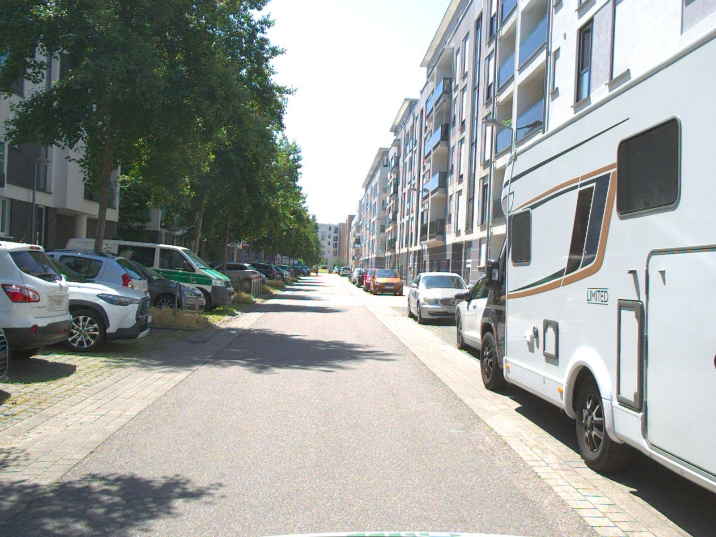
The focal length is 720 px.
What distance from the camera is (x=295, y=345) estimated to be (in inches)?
559

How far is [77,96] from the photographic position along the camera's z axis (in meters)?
17.8

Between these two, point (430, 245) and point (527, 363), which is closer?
point (527, 363)

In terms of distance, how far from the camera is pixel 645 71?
4751mm

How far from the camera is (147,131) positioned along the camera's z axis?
1913 centimetres

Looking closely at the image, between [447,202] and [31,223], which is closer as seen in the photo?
[31,223]

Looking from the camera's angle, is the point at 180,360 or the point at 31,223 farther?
the point at 31,223

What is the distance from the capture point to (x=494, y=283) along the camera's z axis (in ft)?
29.0

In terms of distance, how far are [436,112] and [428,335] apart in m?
34.2

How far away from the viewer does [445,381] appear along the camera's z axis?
383 inches

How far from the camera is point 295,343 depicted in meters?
14.6

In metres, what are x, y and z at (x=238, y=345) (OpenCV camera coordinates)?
(-2.27, 1.40, 13.72)

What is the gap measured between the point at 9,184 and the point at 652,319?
23.8m

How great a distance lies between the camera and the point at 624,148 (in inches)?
203

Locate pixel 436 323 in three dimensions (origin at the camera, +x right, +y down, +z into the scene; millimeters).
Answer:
(2214, 1480, 20358)

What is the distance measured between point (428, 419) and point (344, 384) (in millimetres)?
2310

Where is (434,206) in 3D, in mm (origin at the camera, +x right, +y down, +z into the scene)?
(5157, -3955, 48776)

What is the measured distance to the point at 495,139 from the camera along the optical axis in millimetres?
32782

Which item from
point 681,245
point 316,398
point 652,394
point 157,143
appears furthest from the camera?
point 157,143

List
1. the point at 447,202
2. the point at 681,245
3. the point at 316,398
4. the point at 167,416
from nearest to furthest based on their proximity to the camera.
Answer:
1. the point at 681,245
2. the point at 167,416
3. the point at 316,398
4. the point at 447,202

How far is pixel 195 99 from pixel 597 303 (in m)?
12.3

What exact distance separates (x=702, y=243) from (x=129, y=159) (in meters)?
18.1

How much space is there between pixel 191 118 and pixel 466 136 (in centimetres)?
2556
